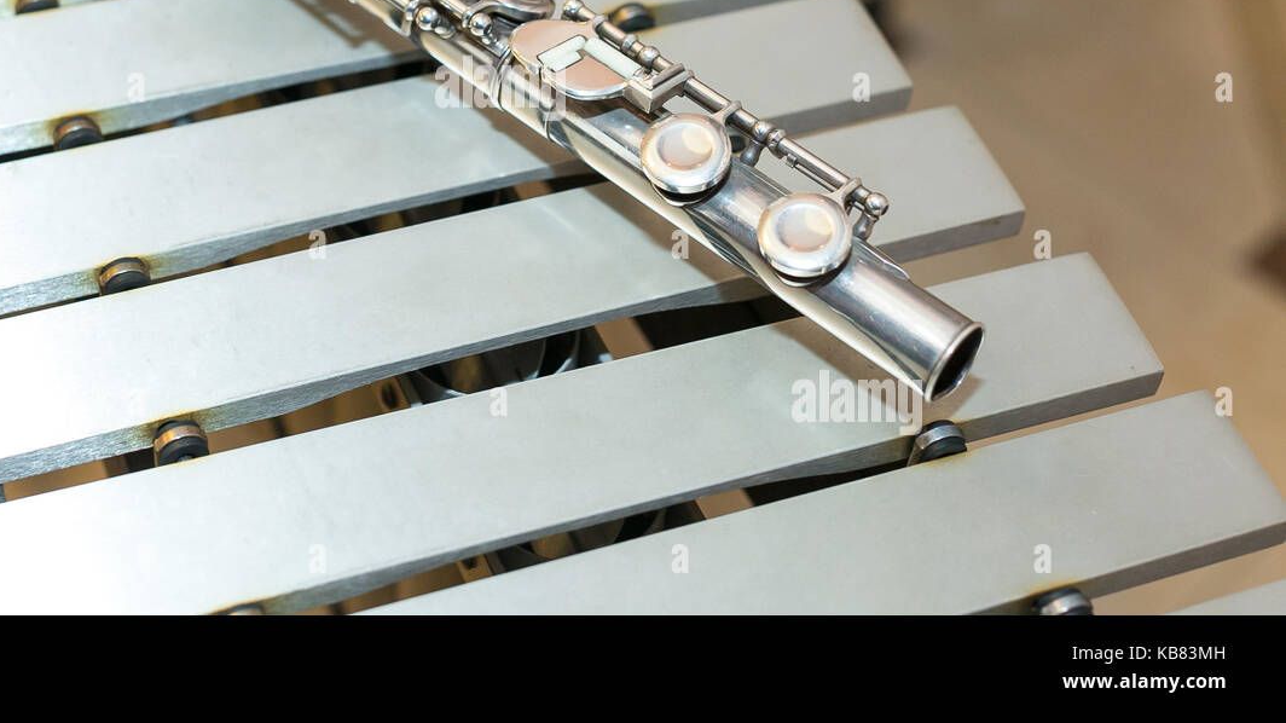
A gripper closing on the flute keys seen at (687, 154) needs an opening of about 18 millimeters.
Between the flute keys seen at (687, 154) and the white xylophone bar seen at (507, 470), the distance is 79 millimeters.
